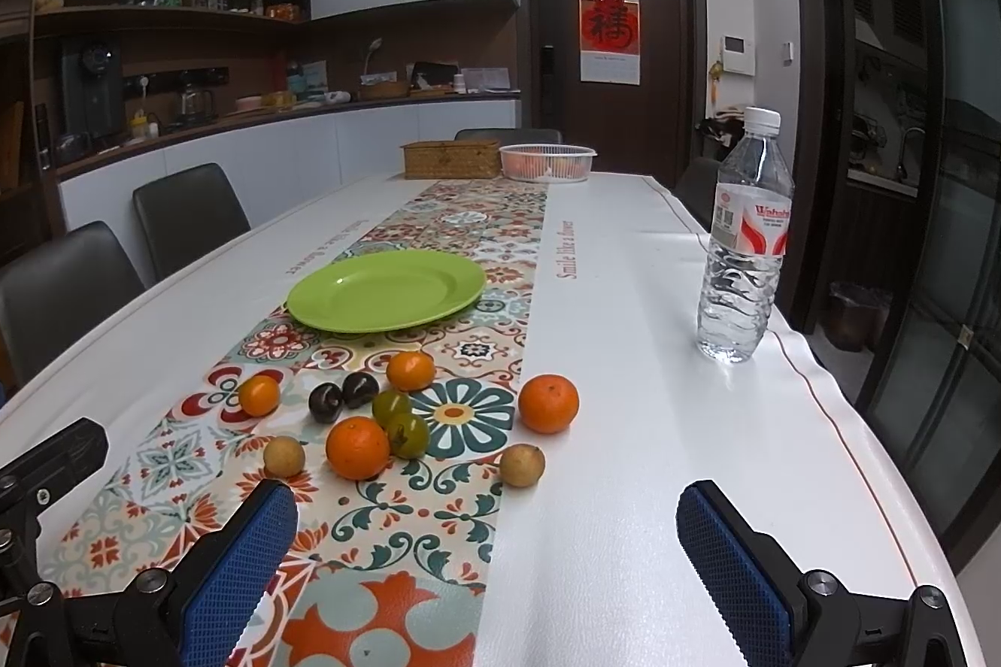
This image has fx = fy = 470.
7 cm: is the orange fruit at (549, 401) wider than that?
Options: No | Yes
No
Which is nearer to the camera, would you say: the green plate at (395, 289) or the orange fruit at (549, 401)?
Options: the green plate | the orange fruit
the orange fruit
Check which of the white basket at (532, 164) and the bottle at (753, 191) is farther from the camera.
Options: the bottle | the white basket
the white basket
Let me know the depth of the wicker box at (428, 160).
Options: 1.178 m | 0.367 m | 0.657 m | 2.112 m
1.178 m
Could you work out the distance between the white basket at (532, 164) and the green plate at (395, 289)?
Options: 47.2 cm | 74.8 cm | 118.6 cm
74.8 cm
